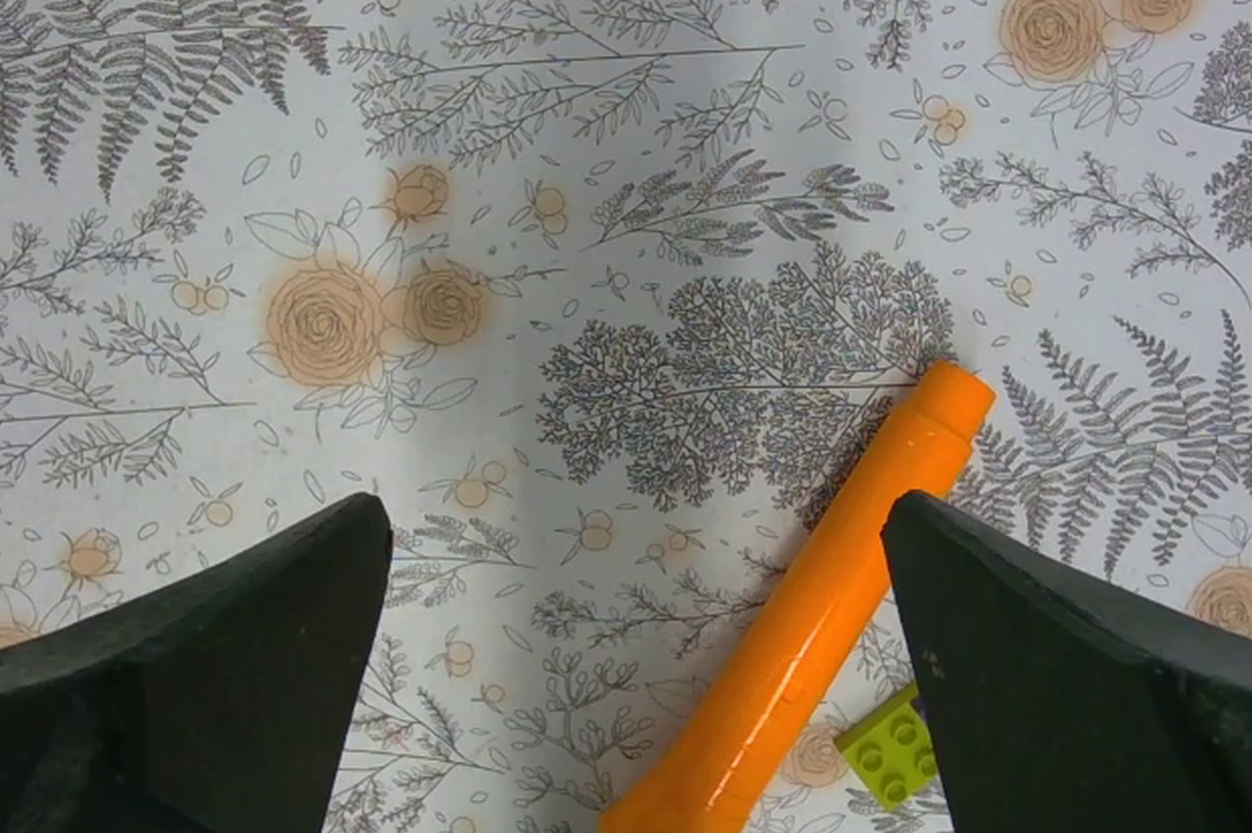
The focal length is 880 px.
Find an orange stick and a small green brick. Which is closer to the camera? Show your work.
Orange stick: at (672, 825), depth ≈ 29.8 cm
Small green brick: at (886, 745), depth ≈ 33.3 cm
Comparison: 29.8 < 33.3
Closer: orange stick
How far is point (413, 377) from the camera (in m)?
0.310
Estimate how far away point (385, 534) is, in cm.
14.8
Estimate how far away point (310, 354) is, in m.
0.306
